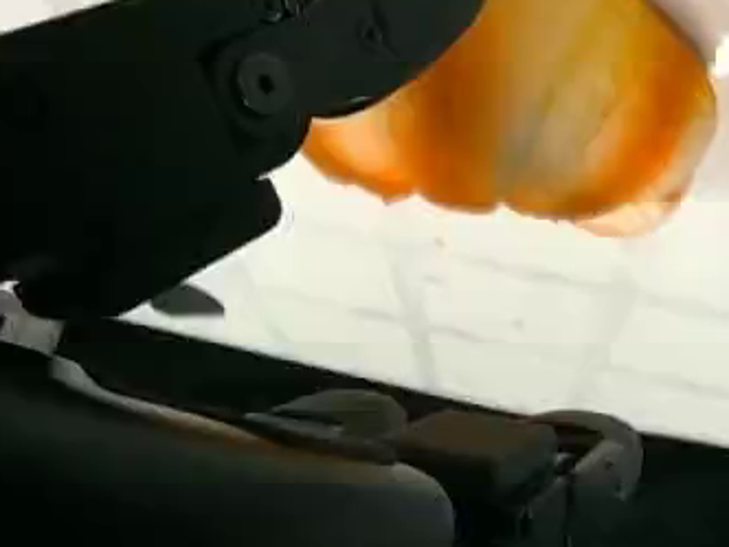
1. What is the distance between the camera and the spot at pixel 453,332? Report lengths in centimetres.
39.4
2. Tell me if the spot at pixel 418,214 is farther away than the spot at pixel 688,526. Reply YES or NO.
NO
3. Of the spot at pixel 326,227 and the spot at pixel 578,106, which has the smaller depth?
spot at pixel 578,106
4. Going by depth from the camera, is the spot at pixel 460,106 the nearer one relative to the spot at pixel 315,293? Reply YES or NO.
YES
